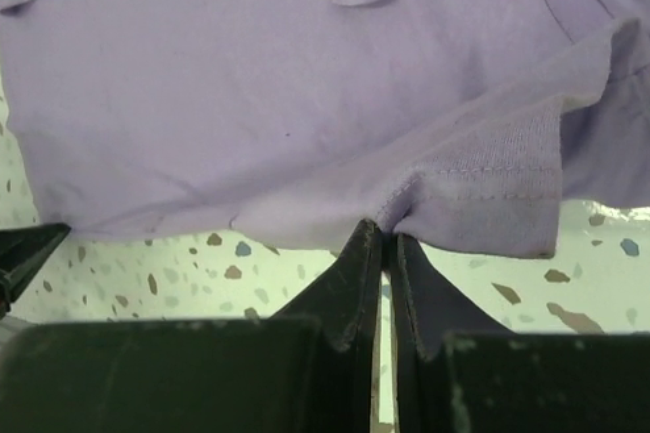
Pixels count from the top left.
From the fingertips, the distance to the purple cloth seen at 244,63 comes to 10.0 inches.
